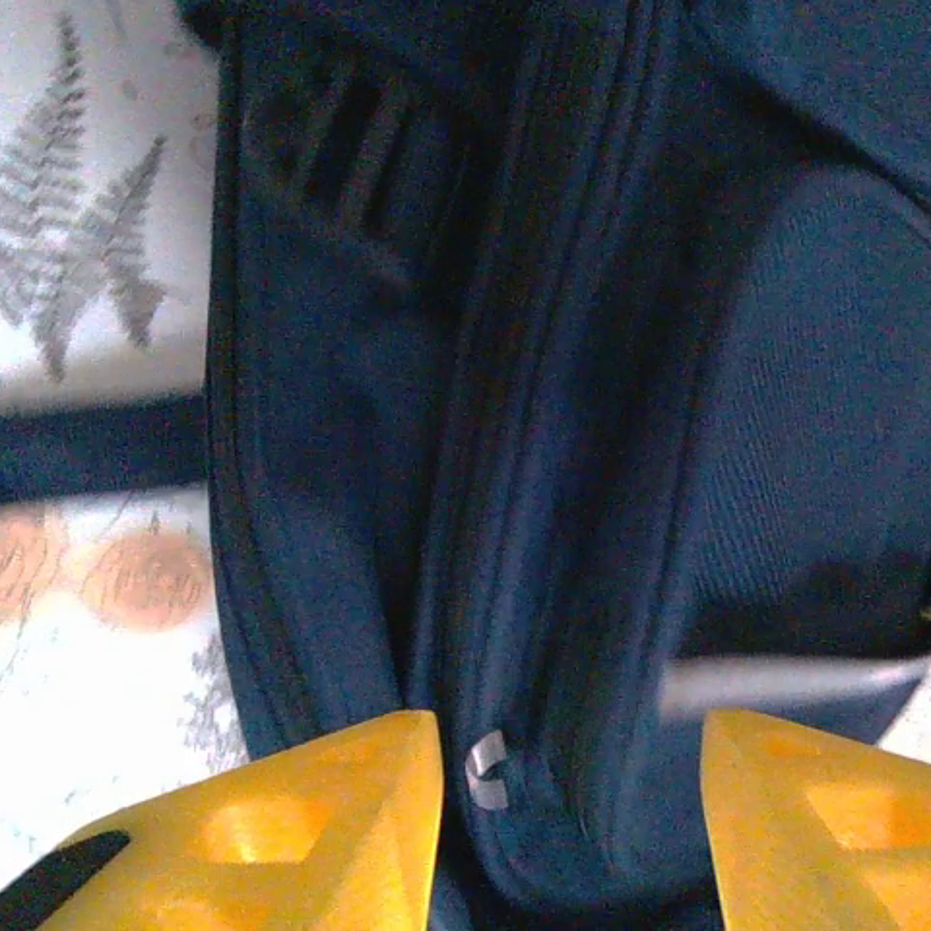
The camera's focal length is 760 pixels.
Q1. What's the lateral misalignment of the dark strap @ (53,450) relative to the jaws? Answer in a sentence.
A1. The horizontal offset in the image from the tool tip to the dark strap @ (53,450) is 121 millimetres left.

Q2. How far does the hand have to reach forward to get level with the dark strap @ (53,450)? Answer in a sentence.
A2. In the pointing direction, the distance still to close between the jaws and the dark strap @ (53,450) is 89 millimetres.

